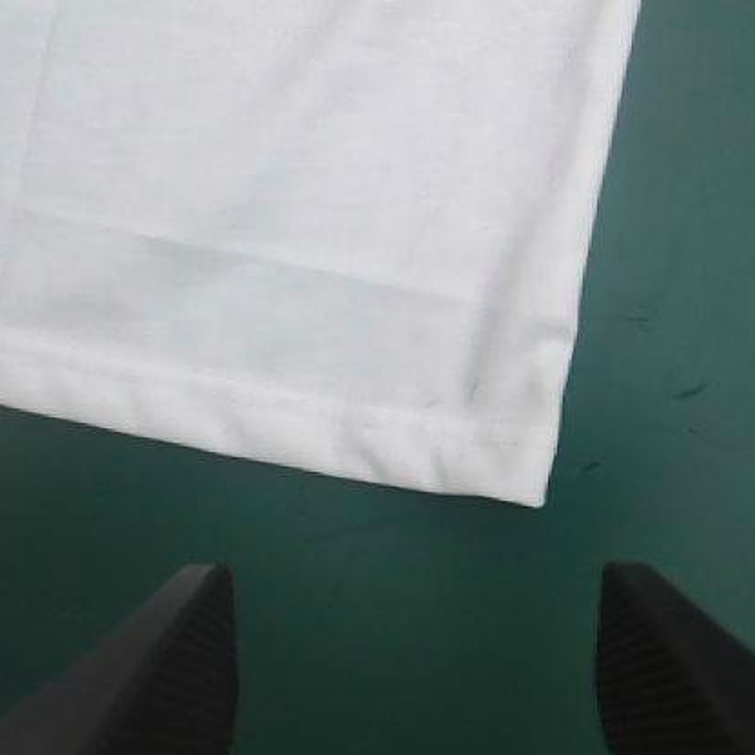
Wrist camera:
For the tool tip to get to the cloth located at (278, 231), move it 1.4 inches left, 1.1 inches up and 5.6 inches forward.
